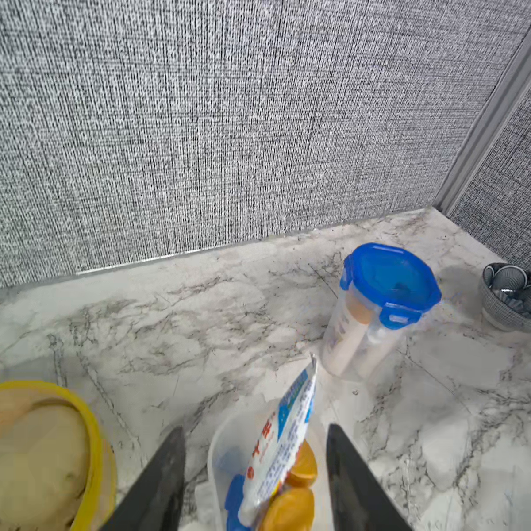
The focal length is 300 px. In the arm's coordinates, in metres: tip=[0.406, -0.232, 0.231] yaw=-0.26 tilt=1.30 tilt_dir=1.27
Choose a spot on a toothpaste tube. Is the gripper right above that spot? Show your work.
Toothpaste tube: pixel (280, 437)
Going straight down, the gripper lands: below the picture
Error right in the picture: about 0.027 m
Error up in the picture: about 0.029 m
Picture right, in the arm's axes = (cos(yaw), sin(yaw)) = (cos(-0.26), sin(-0.26)) = (0.966, -0.257)
Picture up, in the arm's axes = (-sin(yaw), cos(yaw)) = (0.257, 0.966)
Move = error right * picture right + error up * picture up = 0.027 * (0.966, -0.257) + 0.029 * (0.257, 0.966) = (0.034, 0.021) m
Goal = tip + move = (0.406, -0.232) + (0.034, 0.021) = (0.440, -0.211) m
Length of the move = sqrt(0.034^2 + 0.021^2) = 0.040 m
Lined up (within 0.02 m)? 0.040 >= 0.02, so no
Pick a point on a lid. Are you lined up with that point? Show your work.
Lid: pixel (392, 277)
Going straight down, the gripper lands: below the picture
Error right in the picture: about 0.143 m
Error up in the picture: about 0.163 m
Picture right, in the arm's axes = (cos(yaw), sin(yaw)) = (cos(-0.26), sin(-0.26)) = (0.966, -0.257)
Picture up, in the arm's axes = (-sin(yaw), cos(yaw)) = (0.257, 0.966)
Move = error right * picture right + error up * picture up = 0.143 * (0.966, -0.257) + 0.163 * (0.257, 0.966) = (0.180, 0.121) m
Goal = tip + move = (0.406, -0.232) + (0.180, 0.121) = (0.586, -0.111) m
Length of the move = sqrt(0.180^2 + 0.121^2) = 0.217 m
Lined up (within 0.02 m)? 0.217 >= 0.02, so no
